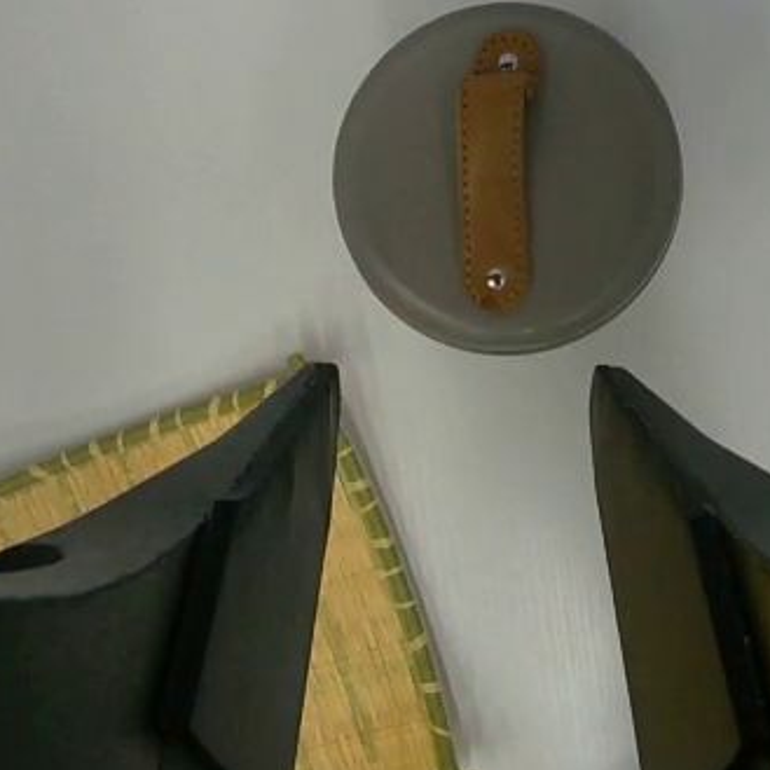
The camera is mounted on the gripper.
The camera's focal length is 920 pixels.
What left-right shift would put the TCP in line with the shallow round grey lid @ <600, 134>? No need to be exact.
Right by 4cm
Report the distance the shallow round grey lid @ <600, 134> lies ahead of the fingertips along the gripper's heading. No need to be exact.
Roughly 10cm
